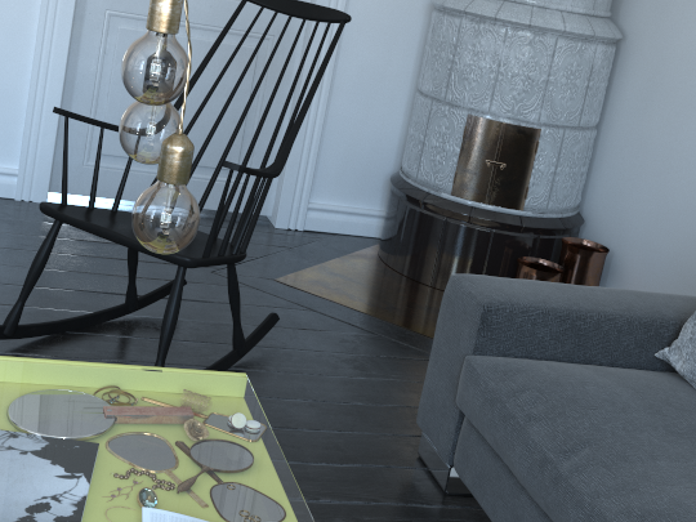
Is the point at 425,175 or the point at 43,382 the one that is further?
the point at 43,382

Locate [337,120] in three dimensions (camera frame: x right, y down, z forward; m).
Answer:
(-0.04, -0.57, 4.61)

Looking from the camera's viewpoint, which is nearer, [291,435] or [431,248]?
[291,435]

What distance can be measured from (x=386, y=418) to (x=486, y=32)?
1.61 m

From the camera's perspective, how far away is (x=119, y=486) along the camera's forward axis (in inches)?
409

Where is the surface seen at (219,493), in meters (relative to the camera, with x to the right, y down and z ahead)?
(-1.21, 2.16, 10.90)

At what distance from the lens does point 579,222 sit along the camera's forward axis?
14.4 feet

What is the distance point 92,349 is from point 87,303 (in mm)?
356

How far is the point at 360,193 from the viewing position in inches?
187

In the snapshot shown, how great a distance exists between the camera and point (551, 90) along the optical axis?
13.3ft

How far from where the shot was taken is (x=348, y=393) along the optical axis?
3.19 meters

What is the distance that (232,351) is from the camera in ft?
10.5

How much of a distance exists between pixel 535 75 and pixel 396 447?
5.50 ft

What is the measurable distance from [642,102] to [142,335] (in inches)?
79.5

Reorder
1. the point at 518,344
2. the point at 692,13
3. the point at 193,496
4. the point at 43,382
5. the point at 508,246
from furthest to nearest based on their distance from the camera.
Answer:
1. the point at 193,496
2. the point at 43,382
3. the point at 508,246
4. the point at 692,13
5. the point at 518,344

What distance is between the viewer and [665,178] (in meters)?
3.96

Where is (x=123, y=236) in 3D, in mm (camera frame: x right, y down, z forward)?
(-561, -61, 2817)

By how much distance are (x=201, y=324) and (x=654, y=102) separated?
1.81 m

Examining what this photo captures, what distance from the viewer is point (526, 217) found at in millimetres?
4200

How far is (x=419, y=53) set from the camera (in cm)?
462

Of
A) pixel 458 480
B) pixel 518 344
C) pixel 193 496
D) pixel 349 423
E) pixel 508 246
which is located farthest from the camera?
pixel 193 496

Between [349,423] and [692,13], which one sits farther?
[692,13]

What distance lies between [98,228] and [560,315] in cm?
115
